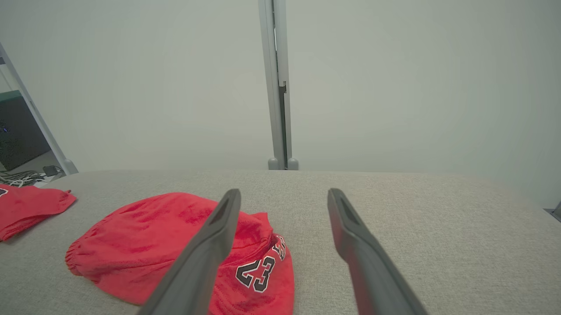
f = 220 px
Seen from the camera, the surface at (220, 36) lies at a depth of 24.5 inches.
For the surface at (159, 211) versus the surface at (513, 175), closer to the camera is the surface at (159, 211).
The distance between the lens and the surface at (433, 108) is 24.5 inches.
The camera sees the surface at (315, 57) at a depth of 24.0 inches.
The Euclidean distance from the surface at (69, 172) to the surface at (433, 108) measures 59.1 inches.
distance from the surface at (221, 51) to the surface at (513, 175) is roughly 39.8 inches
